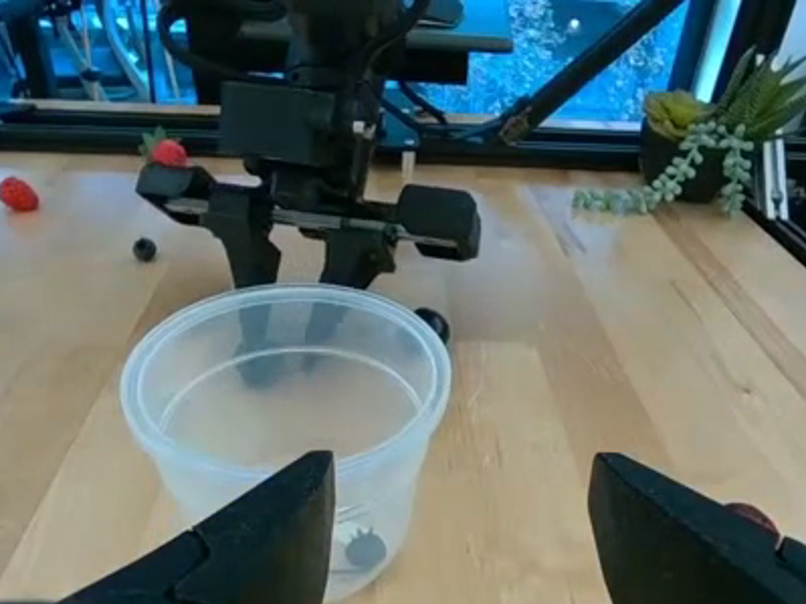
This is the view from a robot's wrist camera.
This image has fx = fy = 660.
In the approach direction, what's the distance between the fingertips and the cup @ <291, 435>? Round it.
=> roughly 0.15 m
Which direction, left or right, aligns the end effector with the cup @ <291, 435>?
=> left
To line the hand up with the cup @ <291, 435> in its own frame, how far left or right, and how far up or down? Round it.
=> left by 0.06 m / down by 0.06 m
